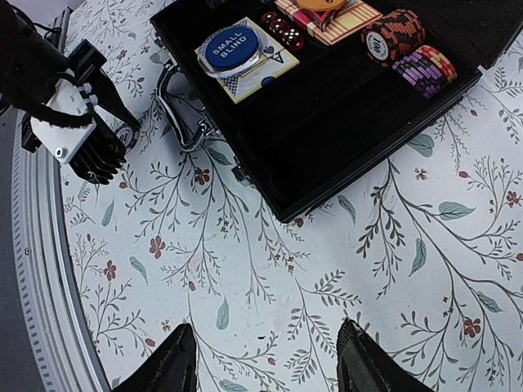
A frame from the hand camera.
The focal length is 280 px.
To center on the blue-backed card deck at pixel 276,60, the arm must translate right.
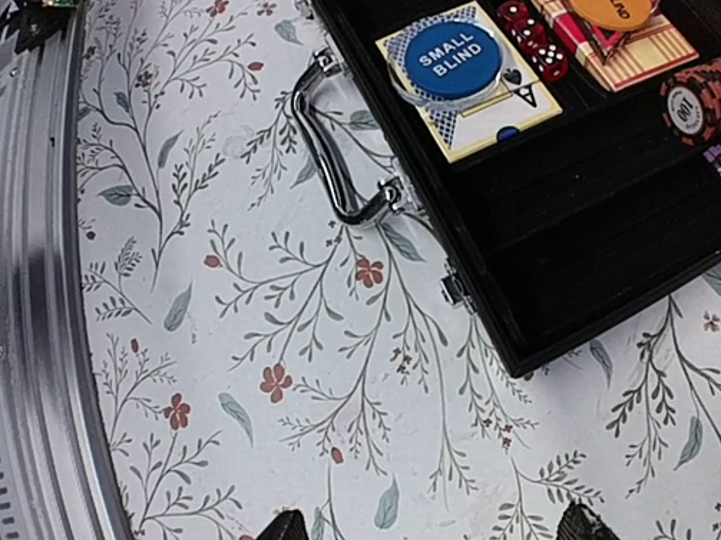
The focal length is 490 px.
To center on the blue disc at pixel 455,56, the arm must translate right.
